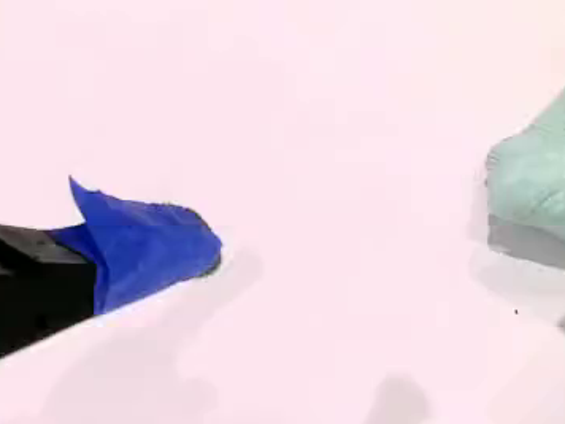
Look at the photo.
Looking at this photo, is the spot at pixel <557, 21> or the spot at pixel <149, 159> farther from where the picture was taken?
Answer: The spot at pixel <149, 159>
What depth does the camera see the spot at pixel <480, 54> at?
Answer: 7.3 in
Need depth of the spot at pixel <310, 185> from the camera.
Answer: 7.9 in
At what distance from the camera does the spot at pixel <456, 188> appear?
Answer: 7.0 in
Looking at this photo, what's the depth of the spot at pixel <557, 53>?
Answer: 6.9 in
